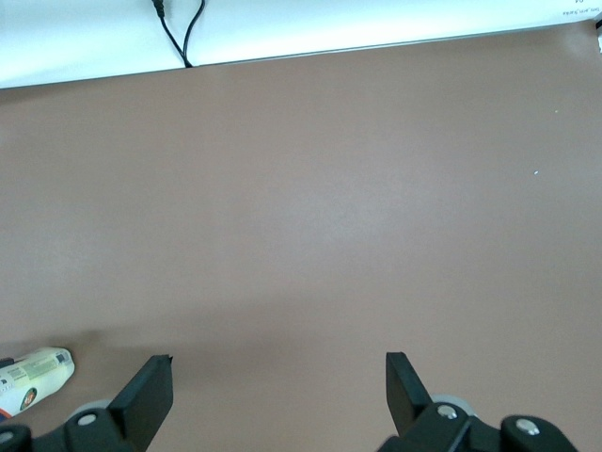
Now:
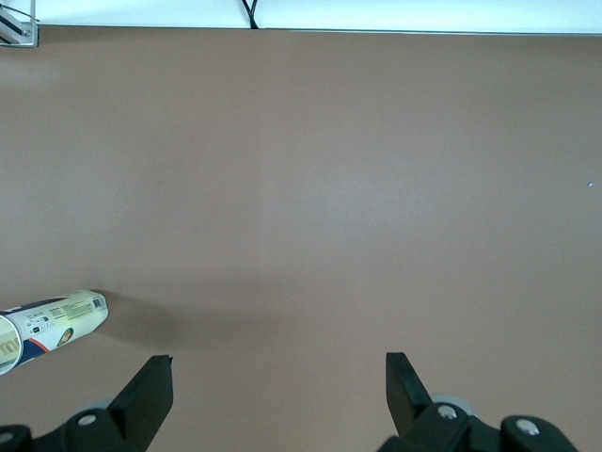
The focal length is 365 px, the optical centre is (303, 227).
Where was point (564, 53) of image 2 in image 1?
[489, 51]
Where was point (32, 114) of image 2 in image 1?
out of view
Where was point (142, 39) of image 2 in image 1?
[82, 91]
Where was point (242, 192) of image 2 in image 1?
[196, 226]
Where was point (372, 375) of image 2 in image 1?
[350, 392]
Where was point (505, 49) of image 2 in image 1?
[433, 55]
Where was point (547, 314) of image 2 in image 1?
[515, 305]
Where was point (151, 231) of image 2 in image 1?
[111, 277]
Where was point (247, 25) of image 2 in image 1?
[182, 65]
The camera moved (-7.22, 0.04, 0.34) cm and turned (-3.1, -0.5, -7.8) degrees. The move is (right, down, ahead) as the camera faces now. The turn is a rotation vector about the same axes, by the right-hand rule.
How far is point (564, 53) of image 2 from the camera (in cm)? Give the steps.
Match in image 1: (489, 51)
Lens distortion: small
Corrected for the turn = (489, 51) rotated by (3.1, 0.5, 7.8) degrees = (522, 53)
Parallax in x = 522 − 564 = -42 px
Pixels from centre = 522 − 303 = 219 px
Depth = (focal length × move right − pixels from centre × move ahead) ÷ parallax = (365 × (-7.22) − 219 × 0.34) ÷ (-42) = (-2635.3 − 74.46) ÷ (-42) = -2709.76 ÷ (-42) = 64.5 cm
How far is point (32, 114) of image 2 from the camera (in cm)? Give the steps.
Match in image 1: out of view, so can't triangulate
Estimated depth ≈ 64.3 cm
